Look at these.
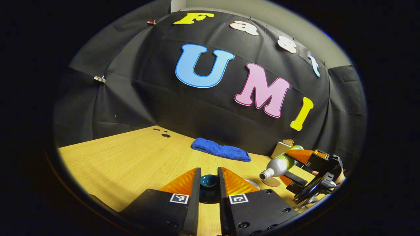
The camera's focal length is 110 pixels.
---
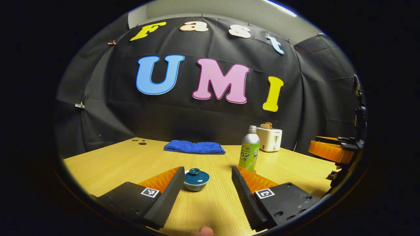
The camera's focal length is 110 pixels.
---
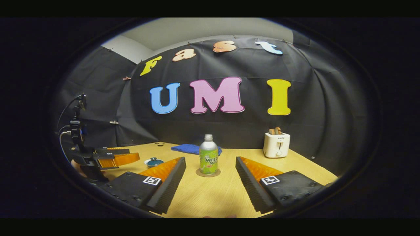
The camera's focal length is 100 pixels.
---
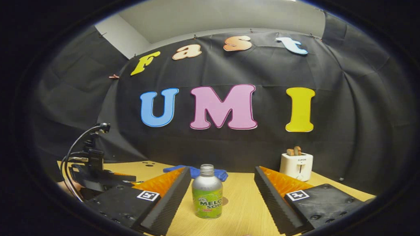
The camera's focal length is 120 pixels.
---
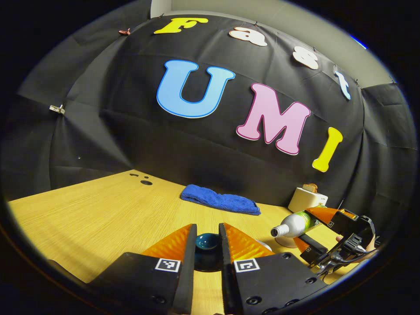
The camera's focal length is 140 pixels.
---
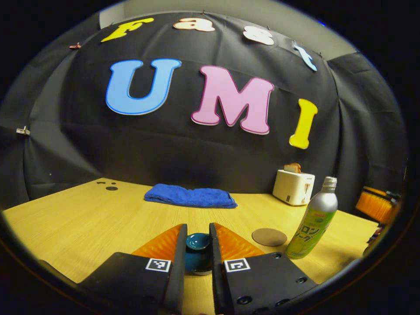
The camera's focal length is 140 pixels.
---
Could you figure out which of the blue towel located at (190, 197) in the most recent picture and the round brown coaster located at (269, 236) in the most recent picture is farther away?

the blue towel

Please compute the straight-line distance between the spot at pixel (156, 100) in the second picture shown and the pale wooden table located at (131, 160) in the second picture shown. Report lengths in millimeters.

481 mm

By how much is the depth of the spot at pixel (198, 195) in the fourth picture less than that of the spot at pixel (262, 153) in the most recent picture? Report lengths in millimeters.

465 mm

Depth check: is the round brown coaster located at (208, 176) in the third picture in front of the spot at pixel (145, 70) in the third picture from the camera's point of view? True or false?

true

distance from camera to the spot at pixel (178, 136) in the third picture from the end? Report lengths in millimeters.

712 mm

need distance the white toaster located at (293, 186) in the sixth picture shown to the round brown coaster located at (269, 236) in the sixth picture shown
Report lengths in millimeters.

400 mm

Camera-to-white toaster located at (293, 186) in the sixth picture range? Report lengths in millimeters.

582 mm

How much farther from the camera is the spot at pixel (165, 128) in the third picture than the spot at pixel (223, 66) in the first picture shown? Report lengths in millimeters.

189 mm

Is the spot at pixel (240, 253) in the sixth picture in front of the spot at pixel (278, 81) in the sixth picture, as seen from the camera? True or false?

true

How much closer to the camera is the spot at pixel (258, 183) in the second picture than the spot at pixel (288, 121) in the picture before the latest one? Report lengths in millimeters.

564 mm

